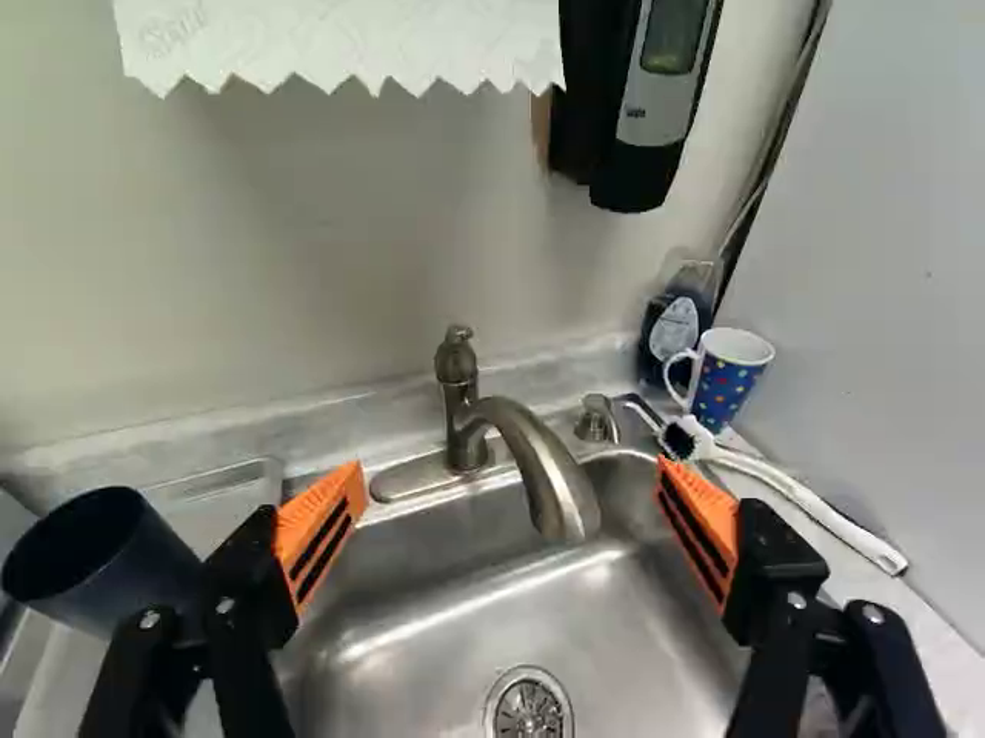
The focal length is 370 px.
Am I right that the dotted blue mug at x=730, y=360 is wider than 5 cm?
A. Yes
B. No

A

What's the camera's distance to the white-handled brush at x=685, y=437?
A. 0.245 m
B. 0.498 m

B

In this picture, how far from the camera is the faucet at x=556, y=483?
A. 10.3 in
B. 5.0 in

A

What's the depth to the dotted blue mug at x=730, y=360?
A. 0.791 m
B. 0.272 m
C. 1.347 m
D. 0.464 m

D

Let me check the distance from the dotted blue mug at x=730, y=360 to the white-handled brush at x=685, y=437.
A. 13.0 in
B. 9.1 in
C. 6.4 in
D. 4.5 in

D

